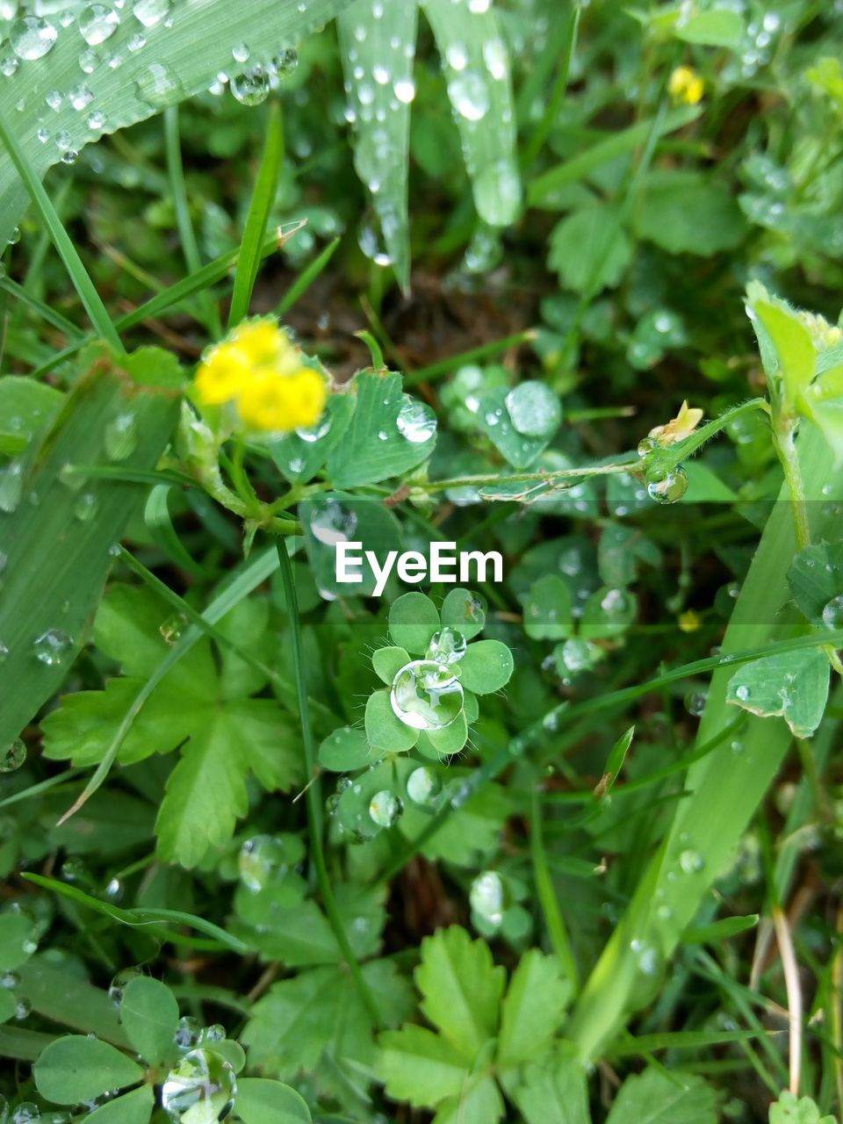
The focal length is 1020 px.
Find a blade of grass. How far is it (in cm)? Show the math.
Position in the image: (313, 788)
Edges: (280, 538), (374, 1024)
Size in pixels = √((374 - 280)² + (1024 - 538)²) = 495 px
Real size ≈ 4.0 cm
Depth = focal length · real size / size in pixels = 1020 · 4.0 / 495 = 8.2 cm
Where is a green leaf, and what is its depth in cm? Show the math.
Position in the image: (460, 990)
Edges: (446, 928), (476, 1056)
Size in pixels = √((476 - 446)² + (1056 - 928)²) = 131 px
Real size ≈ 1.1 cm
Depth = focal length · real size / size in pixels = 1020 · 1.1 / 131 = 8.6 cm
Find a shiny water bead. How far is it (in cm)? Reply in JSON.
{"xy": [426, 695], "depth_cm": 7.5}
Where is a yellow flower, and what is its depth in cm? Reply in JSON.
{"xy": [262, 379], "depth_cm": 5.7}
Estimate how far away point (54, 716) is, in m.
0.080
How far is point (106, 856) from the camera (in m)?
0.089
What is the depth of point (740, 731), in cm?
8.4
